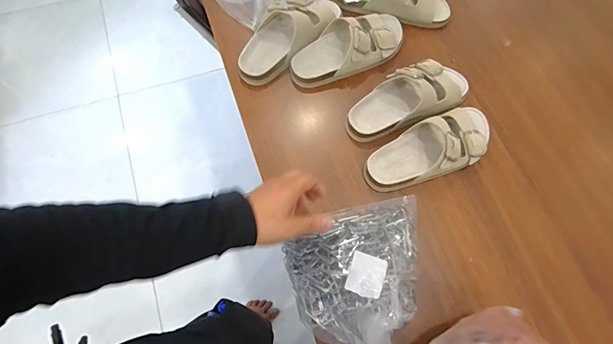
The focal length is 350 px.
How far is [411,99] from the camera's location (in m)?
0.631

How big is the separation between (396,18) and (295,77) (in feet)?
0.808

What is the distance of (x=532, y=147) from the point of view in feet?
1.998

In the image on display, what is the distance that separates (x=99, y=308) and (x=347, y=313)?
0.930m

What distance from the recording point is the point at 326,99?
2.141 feet

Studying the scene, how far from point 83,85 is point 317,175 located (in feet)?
4.355

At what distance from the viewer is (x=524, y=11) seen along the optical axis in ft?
2.362

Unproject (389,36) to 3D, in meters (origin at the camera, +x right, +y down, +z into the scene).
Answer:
(0.157, -0.254, 0.640)

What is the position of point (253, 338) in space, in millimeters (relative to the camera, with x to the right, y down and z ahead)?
(-77, 246, 525)

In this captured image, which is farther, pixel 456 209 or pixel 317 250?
pixel 456 209

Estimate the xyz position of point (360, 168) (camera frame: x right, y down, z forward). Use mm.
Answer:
(96, -6, 606)

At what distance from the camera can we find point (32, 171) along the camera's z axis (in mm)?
1207

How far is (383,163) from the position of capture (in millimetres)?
580

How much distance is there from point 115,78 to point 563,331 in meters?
1.703

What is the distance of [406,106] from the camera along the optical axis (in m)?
0.628

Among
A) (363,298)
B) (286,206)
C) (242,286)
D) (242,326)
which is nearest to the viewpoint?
(286,206)

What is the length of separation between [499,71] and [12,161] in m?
1.466

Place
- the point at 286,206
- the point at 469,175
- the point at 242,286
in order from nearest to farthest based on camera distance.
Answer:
the point at 286,206
the point at 469,175
the point at 242,286

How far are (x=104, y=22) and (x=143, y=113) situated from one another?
0.605 metres

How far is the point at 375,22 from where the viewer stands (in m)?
0.674

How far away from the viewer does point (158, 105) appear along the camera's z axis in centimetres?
140.7

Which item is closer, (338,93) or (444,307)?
(444,307)

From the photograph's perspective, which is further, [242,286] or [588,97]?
[242,286]
